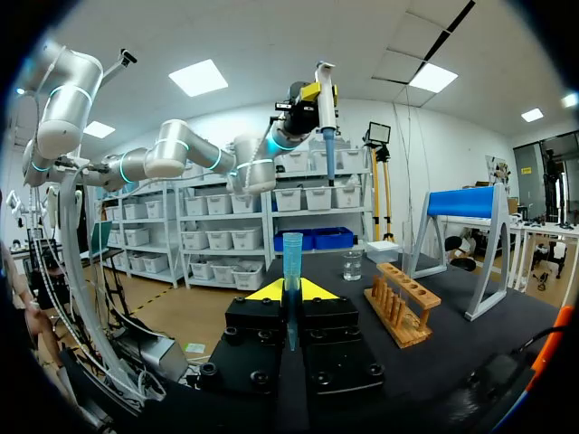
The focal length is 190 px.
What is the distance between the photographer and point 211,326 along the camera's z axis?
1.353m

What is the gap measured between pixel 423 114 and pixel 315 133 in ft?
6.823

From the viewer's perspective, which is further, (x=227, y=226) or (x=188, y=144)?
(x=227, y=226)

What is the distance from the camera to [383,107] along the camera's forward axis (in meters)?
2.484

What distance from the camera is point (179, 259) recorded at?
2.373 meters

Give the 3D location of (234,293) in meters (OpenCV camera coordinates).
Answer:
(-0.713, 0.995, 2.092)

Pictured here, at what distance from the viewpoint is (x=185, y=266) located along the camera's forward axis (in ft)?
7.065

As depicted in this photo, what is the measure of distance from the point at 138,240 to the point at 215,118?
7.616 feet

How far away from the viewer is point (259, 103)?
2580mm

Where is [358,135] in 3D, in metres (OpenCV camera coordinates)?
(0.946, -1.108, 2.508)

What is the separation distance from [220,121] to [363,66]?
7.275 ft

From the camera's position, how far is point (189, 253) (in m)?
2.317

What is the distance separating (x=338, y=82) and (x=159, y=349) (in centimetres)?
314.3

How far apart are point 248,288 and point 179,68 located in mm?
2685

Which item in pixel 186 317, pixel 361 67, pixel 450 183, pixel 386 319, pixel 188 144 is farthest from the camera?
pixel 450 183

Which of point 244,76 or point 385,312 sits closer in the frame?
point 385,312

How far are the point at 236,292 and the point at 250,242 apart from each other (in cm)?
67.3

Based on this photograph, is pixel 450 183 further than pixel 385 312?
Yes

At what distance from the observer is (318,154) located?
2.017 meters

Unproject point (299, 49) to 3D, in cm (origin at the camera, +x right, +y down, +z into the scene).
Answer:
(6.7, -171.5, 147.6)

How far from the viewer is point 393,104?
8.112 feet

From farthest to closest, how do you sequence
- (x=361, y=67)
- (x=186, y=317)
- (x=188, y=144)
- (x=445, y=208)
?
(x=361, y=67) → (x=186, y=317) → (x=188, y=144) → (x=445, y=208)

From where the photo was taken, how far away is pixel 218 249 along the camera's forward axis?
2128mm
